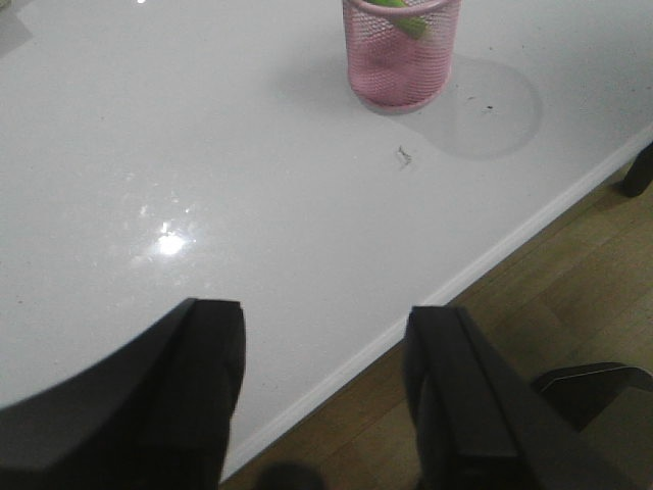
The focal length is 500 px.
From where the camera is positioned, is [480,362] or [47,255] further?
[47,255]

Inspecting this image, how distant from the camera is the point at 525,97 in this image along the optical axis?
37.7 centimetres

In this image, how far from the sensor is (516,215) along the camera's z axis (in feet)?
1.115

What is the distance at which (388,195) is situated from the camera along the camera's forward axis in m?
0.358

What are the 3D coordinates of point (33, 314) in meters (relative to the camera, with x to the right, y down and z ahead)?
(-0.204, 0.064, 0.350)

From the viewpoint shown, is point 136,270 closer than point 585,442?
No

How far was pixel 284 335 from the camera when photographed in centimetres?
32.5

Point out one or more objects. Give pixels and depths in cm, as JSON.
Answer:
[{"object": "holder", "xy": [398, 52], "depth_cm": 33.7}]

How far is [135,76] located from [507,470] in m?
0.438

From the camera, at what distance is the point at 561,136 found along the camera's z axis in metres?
0.360

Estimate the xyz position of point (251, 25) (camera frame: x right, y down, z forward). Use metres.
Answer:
(-0.066, -0.173, 0.441)

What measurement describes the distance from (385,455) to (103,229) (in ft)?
2.493

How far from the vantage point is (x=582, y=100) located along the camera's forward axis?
1.215ft

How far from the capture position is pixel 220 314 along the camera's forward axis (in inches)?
4.24

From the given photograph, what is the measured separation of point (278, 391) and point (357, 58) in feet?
0.770

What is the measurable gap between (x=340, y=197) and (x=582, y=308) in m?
0.803

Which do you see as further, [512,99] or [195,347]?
[512,99]

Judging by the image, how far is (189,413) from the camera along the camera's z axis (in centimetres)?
8.0
